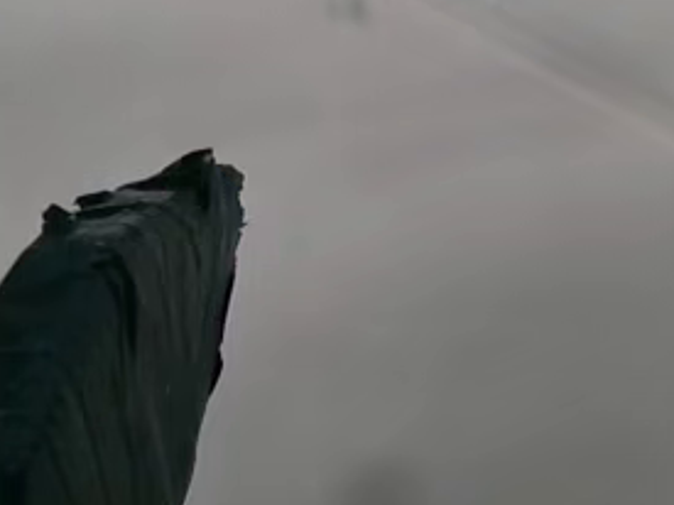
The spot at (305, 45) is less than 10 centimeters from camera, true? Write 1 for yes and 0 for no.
0
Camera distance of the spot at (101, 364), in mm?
about 70 millimeters
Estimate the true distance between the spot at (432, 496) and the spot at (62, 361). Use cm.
about 7.6 centimeters
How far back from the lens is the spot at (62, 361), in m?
about 0.067 meters
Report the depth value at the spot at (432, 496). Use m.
about 0.132 meters
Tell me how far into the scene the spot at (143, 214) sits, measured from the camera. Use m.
about 0.083 meters
